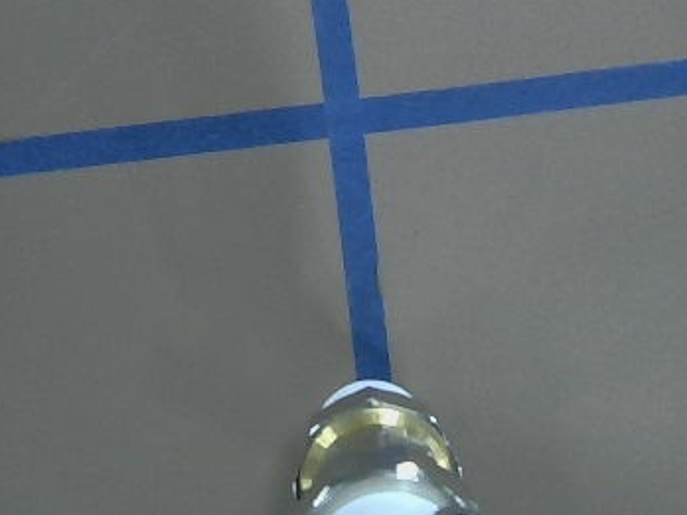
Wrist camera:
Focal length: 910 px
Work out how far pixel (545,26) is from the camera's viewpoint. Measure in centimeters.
25.0 centimeters

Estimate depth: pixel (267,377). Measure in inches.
10.3 inches

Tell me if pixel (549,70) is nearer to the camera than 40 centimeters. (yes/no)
yes

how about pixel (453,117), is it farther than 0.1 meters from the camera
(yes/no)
yes

